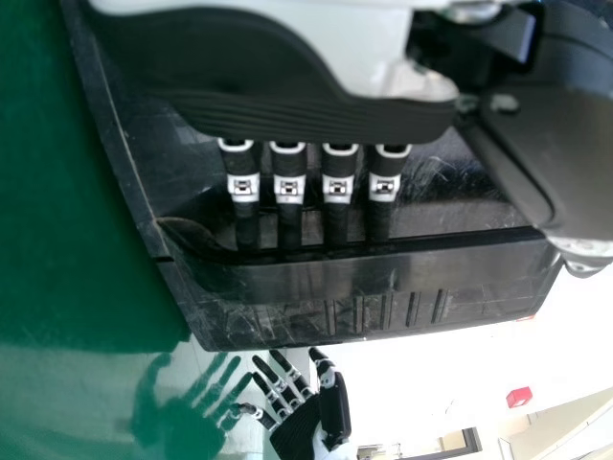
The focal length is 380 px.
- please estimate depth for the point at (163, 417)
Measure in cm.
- 19.4 centimeters
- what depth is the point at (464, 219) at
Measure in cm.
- 17.3 centimeters
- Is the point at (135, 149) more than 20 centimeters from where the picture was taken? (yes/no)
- no
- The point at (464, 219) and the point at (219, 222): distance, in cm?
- 11.6 centimeters
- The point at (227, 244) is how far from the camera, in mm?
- 180 millimeters
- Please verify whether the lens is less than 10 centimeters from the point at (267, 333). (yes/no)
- no
